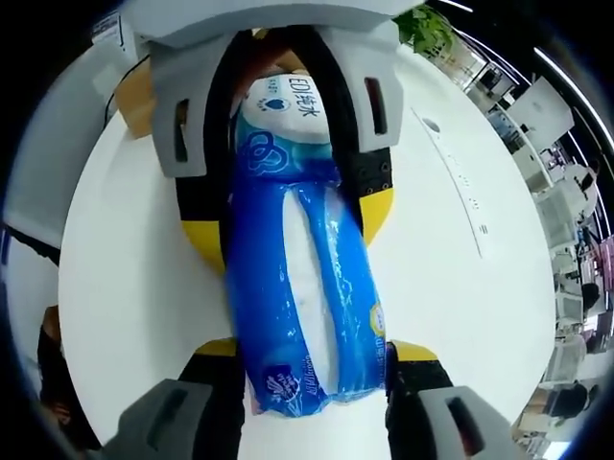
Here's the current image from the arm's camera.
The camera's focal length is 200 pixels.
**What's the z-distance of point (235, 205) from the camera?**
About 4.2 inches

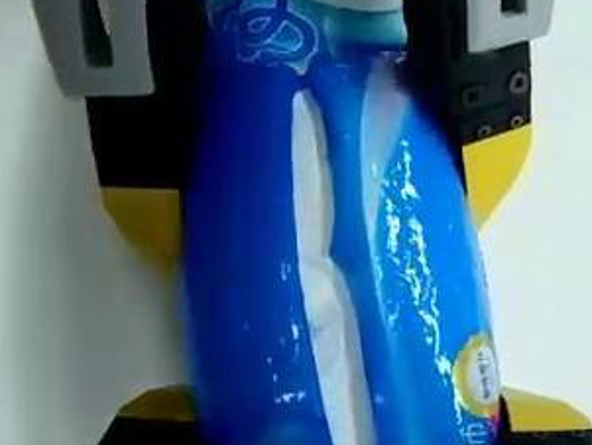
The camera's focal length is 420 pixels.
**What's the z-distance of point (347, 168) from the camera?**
About 3.5 inches

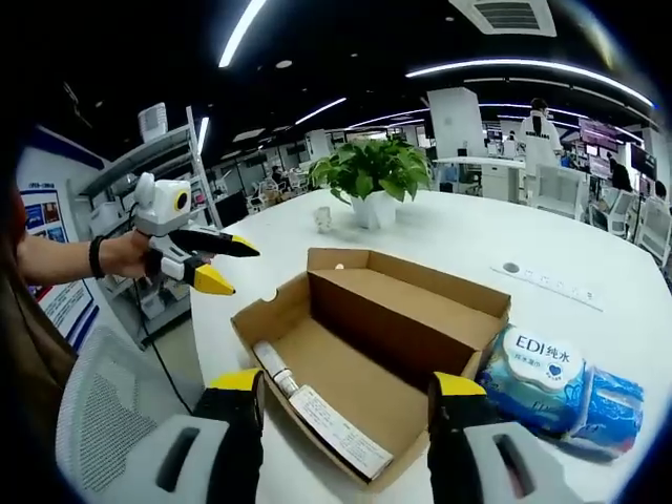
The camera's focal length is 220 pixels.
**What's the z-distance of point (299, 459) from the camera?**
About 7.0 inches

